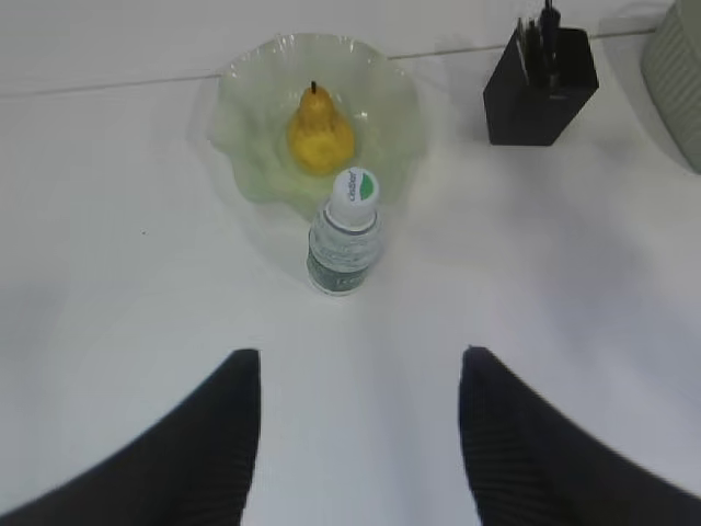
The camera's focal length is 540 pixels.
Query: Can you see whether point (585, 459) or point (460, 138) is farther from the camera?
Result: point (460, 138)
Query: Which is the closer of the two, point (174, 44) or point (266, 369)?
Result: point (266, 369)
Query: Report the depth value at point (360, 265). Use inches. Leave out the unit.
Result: 17.7
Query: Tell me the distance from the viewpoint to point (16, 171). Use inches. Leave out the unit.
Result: 21.7
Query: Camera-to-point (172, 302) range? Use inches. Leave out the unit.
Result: 20.2
